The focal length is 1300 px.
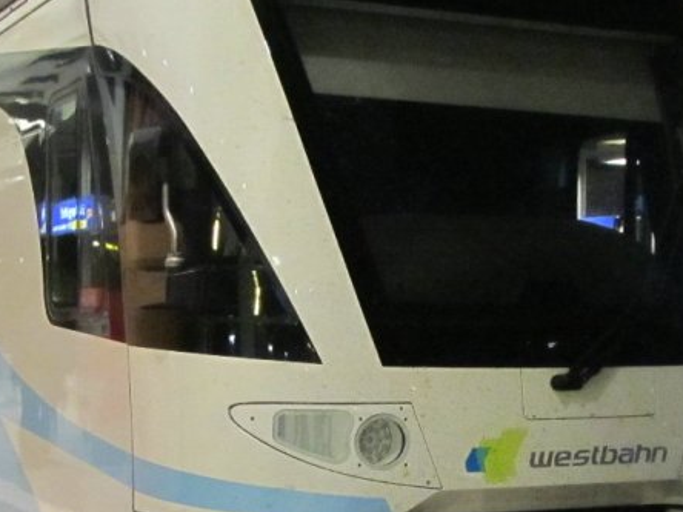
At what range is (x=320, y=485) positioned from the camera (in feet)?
12.3

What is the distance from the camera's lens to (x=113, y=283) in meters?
3.95

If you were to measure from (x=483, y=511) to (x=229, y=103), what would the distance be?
147 cm

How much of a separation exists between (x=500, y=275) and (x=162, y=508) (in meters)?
1.30

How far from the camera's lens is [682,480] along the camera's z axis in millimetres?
4471

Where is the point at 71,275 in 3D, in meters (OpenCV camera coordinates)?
(-0.90, 0.06, 4.25)

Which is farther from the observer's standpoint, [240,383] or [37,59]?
[37,59]

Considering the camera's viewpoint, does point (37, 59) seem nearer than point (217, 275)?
No

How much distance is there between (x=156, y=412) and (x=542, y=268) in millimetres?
1359

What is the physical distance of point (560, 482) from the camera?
4.19 meters

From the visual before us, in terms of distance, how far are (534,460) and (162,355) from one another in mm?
1228

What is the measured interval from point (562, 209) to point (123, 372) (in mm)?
1575

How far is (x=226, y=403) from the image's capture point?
12.1 ft

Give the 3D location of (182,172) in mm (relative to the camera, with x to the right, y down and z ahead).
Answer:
(-468, -245, 3809)

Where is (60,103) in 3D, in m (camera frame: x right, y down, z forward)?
(-0.96, -0.52, 4.39)

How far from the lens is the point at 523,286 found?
4219 mm

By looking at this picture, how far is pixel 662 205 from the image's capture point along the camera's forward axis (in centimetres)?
466

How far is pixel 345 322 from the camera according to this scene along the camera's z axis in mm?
3813

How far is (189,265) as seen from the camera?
377 centimetres

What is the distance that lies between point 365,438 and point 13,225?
1.77 m
